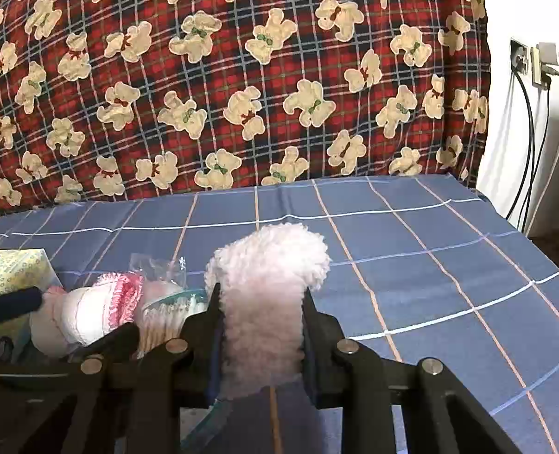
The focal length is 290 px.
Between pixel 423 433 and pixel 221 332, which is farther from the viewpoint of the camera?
pixel 221 332

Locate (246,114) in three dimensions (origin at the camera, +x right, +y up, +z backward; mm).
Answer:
(-46, 162, -387)

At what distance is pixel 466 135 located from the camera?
399mm

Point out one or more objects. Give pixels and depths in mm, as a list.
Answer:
- fluffy pale pink sock (264, 293): 96 mm
- swabs (167, 316): 160 mm
- white sock (88, 316): 143 mm
- sheet (440, 270): 246 mm
- red plaid teddy-bear blanket (209, 38): 317 mm

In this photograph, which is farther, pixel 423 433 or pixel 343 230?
pixel 343 230

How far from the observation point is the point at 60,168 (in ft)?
1.20

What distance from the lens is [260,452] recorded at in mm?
121

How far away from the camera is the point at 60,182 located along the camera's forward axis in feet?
1.24

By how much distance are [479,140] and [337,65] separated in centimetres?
29.5

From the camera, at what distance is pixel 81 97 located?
0.31 metres

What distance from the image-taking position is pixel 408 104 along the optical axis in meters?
0.40

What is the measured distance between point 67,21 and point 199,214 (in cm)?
36.0

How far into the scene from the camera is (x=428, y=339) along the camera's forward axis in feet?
0.59

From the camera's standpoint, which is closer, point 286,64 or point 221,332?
point 221,332

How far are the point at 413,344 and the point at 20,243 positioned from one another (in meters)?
0.51

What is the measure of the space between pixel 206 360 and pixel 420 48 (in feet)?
1.61

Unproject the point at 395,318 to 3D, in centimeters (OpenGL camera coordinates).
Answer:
(9.2, -7.2, -20.3)

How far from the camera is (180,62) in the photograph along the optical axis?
0.33 m
